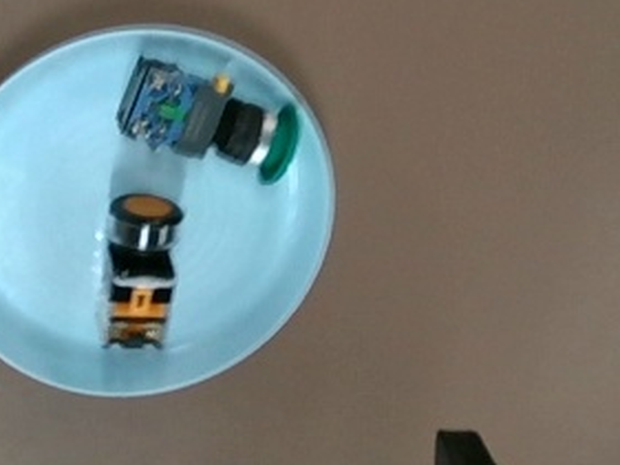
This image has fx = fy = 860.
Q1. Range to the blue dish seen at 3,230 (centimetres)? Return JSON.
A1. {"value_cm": 39.0}

